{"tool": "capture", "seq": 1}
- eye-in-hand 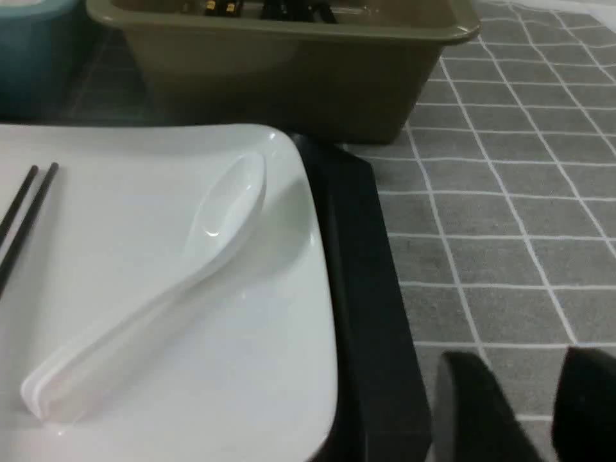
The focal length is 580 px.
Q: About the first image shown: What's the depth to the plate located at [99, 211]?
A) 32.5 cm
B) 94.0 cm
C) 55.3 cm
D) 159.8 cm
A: A) 32.5 cm
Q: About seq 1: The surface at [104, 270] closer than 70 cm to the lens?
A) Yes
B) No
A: A) Yes
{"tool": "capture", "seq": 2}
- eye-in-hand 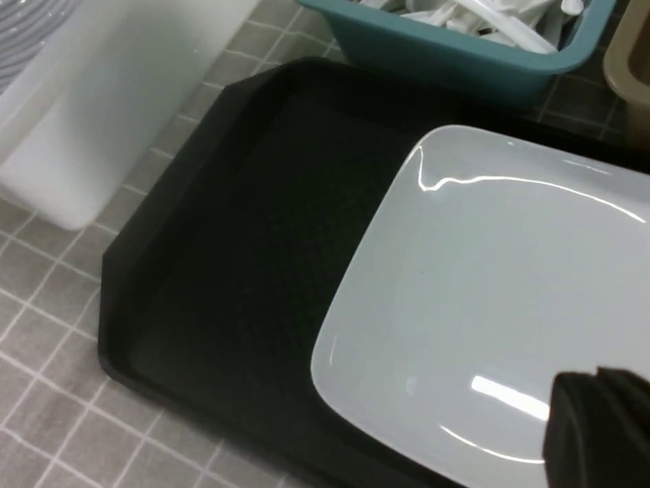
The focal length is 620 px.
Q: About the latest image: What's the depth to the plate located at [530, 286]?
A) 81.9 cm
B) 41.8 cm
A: B) 41.8 cm
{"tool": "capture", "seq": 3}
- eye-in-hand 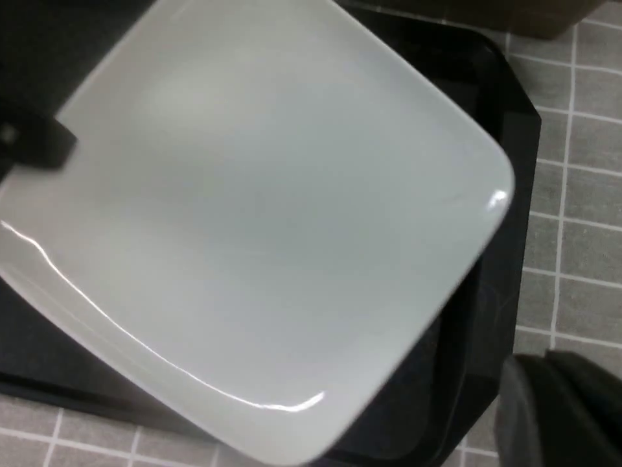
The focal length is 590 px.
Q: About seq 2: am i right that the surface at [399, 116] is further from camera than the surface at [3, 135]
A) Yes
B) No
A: A) Yes
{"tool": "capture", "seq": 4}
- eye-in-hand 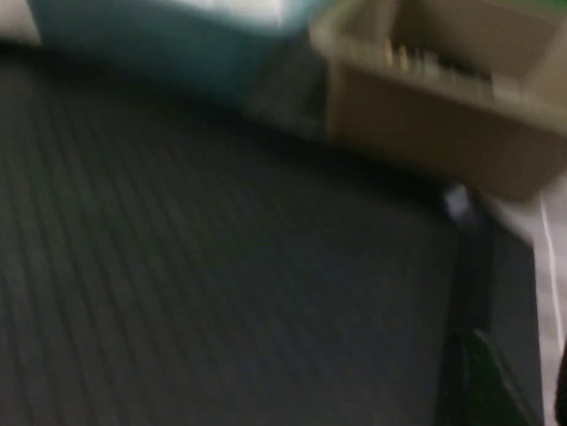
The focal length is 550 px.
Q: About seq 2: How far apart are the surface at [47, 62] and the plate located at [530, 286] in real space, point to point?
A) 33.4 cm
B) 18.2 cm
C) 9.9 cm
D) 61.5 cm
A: A) 33.4 cm
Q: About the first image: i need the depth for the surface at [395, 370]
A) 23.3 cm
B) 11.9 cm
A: A) 23.3 cm
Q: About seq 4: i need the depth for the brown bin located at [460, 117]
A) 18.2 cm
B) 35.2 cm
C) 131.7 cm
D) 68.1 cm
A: B) 35.2 cm
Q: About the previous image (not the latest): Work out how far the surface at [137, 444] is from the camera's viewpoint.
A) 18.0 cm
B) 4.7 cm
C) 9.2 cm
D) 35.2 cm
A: D) 35.2 cm
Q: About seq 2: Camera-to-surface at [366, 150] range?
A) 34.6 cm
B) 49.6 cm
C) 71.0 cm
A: B) 49.6 cm
